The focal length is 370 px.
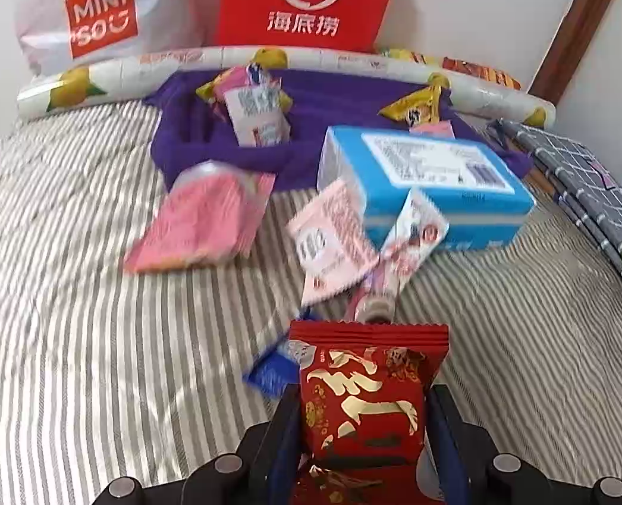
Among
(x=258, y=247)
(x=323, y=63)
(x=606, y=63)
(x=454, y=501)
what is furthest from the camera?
(x=606, y=63)

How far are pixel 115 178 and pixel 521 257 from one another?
0.366m

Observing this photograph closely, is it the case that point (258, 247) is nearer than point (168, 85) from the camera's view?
Yes

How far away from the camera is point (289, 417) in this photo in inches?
3.58

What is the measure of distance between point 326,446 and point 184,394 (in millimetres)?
104

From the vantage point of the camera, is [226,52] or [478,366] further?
[226,52]

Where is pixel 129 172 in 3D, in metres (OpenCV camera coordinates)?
(-0.160, -0.074, 0.290)

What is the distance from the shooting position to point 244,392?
0.172 metres

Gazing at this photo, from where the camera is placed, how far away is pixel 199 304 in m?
0.204

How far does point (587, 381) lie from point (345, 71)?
44.0cm

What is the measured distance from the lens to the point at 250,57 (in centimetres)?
39.7

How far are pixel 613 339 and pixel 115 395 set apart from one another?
0.379 meters

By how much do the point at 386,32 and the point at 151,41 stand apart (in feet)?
1.311

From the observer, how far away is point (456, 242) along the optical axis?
26.5 centimetres

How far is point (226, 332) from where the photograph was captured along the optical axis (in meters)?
0.194

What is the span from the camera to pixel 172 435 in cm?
15.0

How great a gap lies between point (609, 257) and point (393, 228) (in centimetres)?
30.1

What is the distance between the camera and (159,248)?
0.207 m

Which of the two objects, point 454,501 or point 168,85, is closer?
point 454,501

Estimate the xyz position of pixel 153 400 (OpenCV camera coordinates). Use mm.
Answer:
(-81, 70, 160)

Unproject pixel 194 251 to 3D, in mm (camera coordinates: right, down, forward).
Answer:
(-68, -2, 205)

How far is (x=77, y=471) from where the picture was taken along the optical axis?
0.412ft

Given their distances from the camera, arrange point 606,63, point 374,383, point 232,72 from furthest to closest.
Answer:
point 606,63
point 232,72
point 374,383
